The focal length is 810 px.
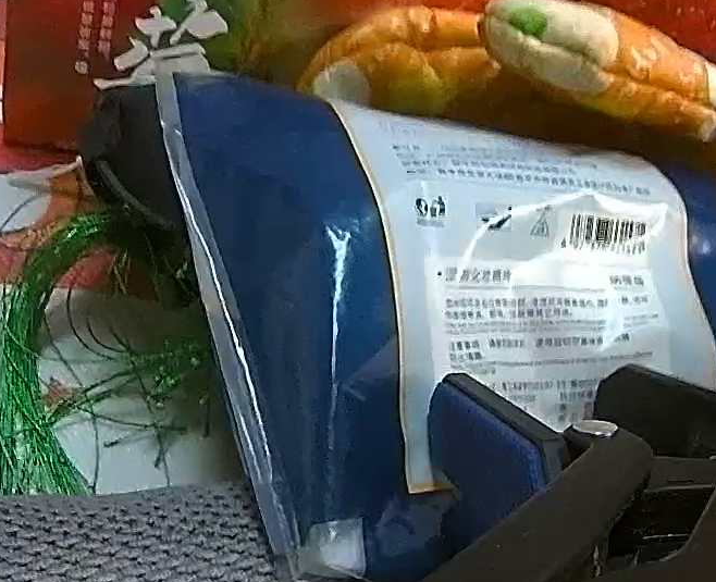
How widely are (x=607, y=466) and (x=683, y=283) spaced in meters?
0.118

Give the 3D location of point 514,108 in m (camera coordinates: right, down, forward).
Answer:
(0.045, -0.049, 0.220)

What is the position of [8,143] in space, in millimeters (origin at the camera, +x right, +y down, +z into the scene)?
(-129, -54, 277)

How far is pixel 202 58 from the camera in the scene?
26.2 cm

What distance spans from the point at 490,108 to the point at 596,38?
41mm

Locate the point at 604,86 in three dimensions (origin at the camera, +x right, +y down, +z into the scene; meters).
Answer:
(0.064, -0.050, 0.197)

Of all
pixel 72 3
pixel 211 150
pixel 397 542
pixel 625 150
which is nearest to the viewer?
pixel 397 542

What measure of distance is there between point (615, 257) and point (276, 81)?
13.6cm

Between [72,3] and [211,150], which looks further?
[72,3]

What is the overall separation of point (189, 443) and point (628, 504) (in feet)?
0.506

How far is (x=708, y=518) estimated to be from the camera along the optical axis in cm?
8.1

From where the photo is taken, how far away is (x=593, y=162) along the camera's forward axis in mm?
204

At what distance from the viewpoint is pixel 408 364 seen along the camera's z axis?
0.169 m

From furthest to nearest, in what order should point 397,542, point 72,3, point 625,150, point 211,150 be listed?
point 72,3 > point 625,150 > point 211,150 > point 397,542

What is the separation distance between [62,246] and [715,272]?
0.618 feet

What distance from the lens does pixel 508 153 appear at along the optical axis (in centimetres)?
19.5

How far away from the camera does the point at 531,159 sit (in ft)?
0.647

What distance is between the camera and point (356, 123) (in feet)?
0.624

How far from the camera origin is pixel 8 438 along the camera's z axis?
20.2 centimetres

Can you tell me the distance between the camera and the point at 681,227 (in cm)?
20.4

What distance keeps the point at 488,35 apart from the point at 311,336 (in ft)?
0.305

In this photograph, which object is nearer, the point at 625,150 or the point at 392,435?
the point at 392,435
